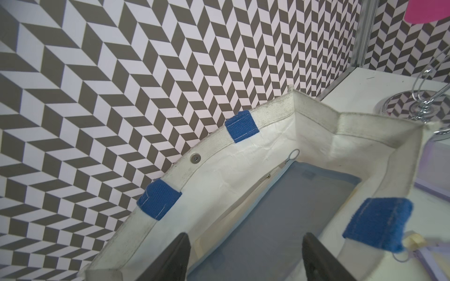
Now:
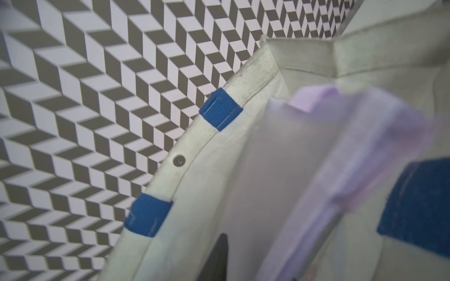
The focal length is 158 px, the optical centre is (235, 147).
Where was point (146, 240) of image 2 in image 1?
[152, 221]
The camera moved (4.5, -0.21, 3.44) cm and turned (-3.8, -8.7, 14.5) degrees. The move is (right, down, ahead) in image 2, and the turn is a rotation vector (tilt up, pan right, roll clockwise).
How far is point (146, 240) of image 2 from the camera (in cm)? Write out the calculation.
Same point in image 1: (152, 221)
Lens distortion: small, but non-square pixels can throw off triangulation
Depth ≈ 15.4 cm
